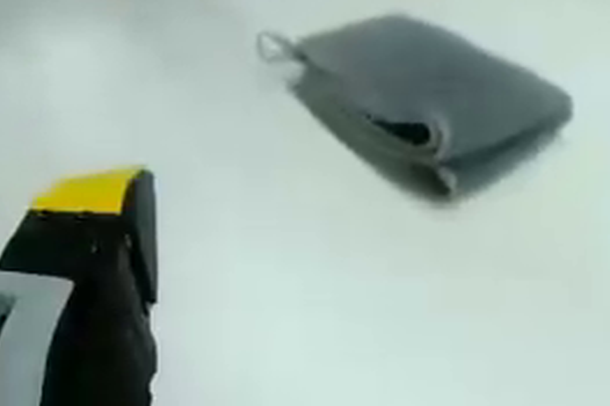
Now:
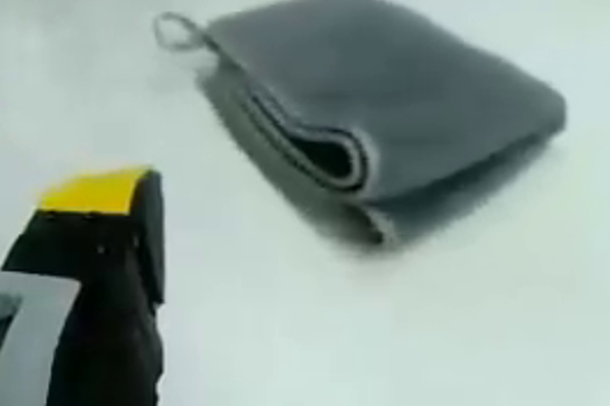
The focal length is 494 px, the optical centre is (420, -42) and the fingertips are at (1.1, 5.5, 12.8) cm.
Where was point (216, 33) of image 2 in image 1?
[307, 48]
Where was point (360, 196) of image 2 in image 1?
[435, 157]
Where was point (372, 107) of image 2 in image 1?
[432, 100]
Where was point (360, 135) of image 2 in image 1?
[437, 118]
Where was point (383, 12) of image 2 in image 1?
[431, 31]
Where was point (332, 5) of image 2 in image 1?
[392, 26]
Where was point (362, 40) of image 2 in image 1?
[418, 51]
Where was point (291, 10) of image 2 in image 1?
[363, 30]
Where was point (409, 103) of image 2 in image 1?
[461, 97]
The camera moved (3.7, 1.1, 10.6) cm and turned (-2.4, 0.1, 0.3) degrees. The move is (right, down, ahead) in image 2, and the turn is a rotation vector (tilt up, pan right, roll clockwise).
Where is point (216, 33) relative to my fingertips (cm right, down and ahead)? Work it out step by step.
Same point in image 1: (307, 48)
Lens distortion: too large to triangulate
Depth by eye ≈ 29.0 cm
Right of the camera ≈ -12.9 cm
Down from the camera ≈ 4.7 cm
Offset = (right, down, depth) − fingertips = (-12.9, 4.7, 29.0) − (1.1, 5.5, 12.8) = (-14.0, -0.8, 16.2) cm
Between the fingers? no
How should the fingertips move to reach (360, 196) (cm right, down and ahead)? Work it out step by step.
Same point in image 1: (435, 157)
Lens distortion: too large to triangulate
Depth by eye ≈ 19.6 cm
Right of the camera ≈ -2.6 cm
Down from the camera ≈ 10.3 cm
Offset = (right, down, depth) − fingertips = (-2.6, 10.3, 19.6) − (1.1, 5.5, 12.8) = (-3.7, 4.8, 6.8) cm
Between the fingers? no
